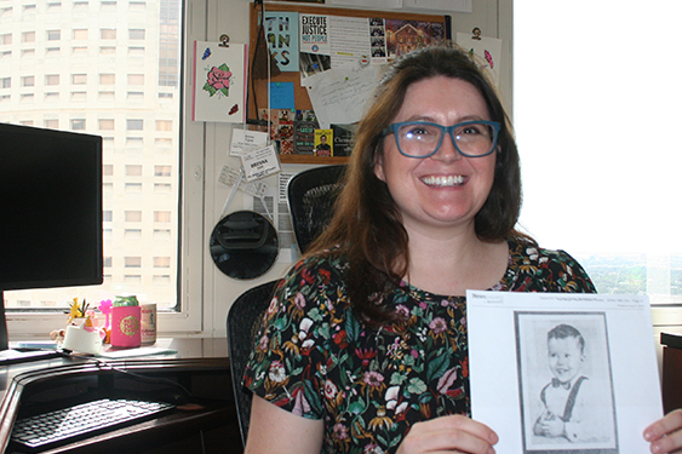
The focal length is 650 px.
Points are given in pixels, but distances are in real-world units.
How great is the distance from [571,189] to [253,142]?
1.16m

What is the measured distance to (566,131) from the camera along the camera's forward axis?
7.82 ft

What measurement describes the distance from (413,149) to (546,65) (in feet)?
4.90

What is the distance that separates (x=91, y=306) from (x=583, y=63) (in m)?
1.92

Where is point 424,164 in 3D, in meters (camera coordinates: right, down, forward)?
(0.14, -0.11, 1.09)

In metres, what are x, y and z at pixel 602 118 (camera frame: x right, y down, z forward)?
(0.98, -0.41, 2.42)

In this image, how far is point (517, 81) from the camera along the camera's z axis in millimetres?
2352

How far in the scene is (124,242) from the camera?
6.87 feet

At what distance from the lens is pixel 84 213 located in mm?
1762

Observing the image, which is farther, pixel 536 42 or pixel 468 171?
pixel 536 42

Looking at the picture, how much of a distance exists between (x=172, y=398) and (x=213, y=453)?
430mm

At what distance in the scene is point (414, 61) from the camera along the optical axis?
1.19 meters

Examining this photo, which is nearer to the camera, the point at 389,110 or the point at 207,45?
the point at 389,110

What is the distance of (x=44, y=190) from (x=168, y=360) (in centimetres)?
53

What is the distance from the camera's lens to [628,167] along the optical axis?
95.8 inches

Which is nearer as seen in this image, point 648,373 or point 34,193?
point 648,373

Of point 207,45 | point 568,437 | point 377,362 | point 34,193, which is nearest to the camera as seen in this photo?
point 568,437

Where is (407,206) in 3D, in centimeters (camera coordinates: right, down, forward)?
(11, -4, 111)

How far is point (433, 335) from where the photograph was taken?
3.40 feet

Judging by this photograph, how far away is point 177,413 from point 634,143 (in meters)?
1.90

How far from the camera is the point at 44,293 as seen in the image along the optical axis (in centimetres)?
206

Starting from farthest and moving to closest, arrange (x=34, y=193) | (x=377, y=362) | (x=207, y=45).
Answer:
(x=207, y=45)
(x=34, y=193)
(x=377, y=362)

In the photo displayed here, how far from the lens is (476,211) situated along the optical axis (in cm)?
113
